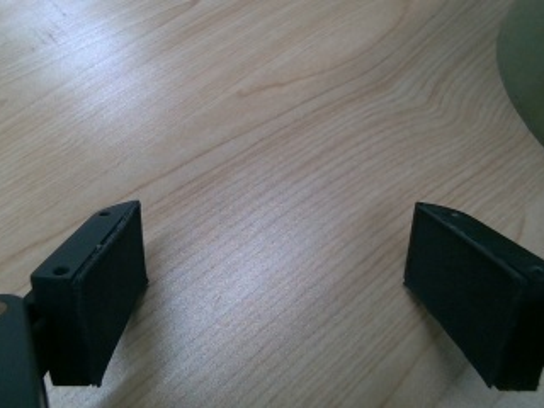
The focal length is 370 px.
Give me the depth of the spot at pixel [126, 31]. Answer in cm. 14.9
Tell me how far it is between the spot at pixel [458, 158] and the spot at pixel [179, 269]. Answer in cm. 9.7
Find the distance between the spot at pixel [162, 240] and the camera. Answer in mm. 107
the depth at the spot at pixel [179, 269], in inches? 4.1
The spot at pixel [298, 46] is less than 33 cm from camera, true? Yes.
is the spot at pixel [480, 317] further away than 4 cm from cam Yes.
